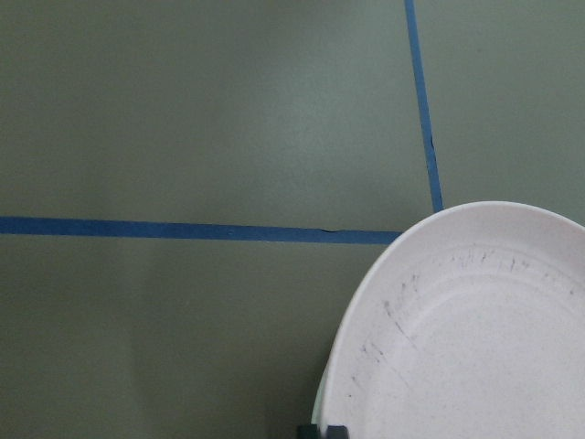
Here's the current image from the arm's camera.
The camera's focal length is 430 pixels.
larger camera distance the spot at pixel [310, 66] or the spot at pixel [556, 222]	The spot at pixel [310, 66].
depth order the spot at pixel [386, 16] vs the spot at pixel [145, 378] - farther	The spot at pixel [386, 16].
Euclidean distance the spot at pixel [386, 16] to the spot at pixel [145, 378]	33.9 cm.
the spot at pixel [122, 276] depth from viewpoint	24.9 cm.
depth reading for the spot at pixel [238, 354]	25.9 cm.
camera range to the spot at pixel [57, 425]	22.0 cm.
